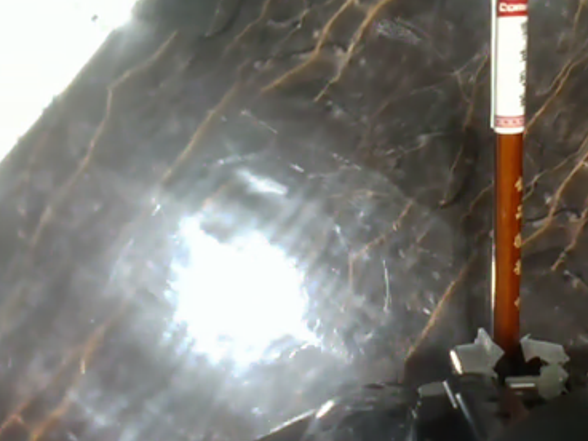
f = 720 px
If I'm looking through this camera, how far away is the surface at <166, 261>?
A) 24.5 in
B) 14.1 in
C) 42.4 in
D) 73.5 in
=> B
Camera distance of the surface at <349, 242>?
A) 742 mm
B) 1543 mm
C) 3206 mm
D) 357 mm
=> D
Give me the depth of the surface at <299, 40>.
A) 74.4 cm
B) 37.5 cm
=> B
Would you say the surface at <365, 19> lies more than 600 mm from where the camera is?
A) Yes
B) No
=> B
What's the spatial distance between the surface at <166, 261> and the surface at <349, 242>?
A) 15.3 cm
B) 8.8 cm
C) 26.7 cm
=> B
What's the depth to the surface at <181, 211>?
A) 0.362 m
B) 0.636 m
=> A
